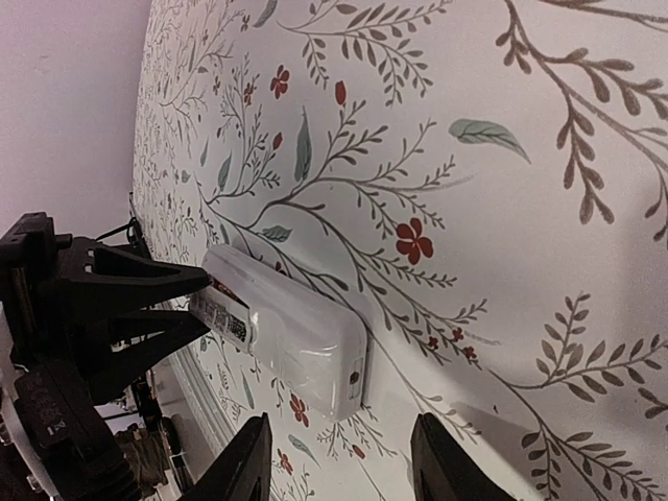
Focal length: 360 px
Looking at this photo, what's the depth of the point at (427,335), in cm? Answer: That's 10.7 centimeters.
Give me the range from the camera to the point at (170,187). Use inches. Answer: Roughly 13.7 inches from the viewpoint.
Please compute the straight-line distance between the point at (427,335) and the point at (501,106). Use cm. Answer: Around 7.0 centimeters, point to point.
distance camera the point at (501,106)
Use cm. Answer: Looks like 7.8 centimeters.
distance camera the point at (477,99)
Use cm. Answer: Estimated at 8.3 centimeters.
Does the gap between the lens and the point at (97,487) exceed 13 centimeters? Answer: No.
